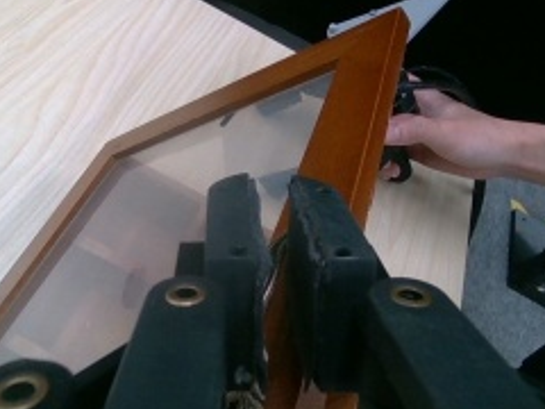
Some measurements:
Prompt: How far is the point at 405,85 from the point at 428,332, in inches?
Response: That's roughly 12.3 inches.

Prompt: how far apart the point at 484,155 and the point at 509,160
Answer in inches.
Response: Roughly 0.9 inches.

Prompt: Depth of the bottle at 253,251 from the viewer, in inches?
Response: I can't answer that: there isn't a bottle in the photo.

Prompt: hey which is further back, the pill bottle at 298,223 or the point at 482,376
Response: I don't see a pill bottle.

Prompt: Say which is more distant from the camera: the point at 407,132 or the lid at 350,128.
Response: That's the point at 407,132.

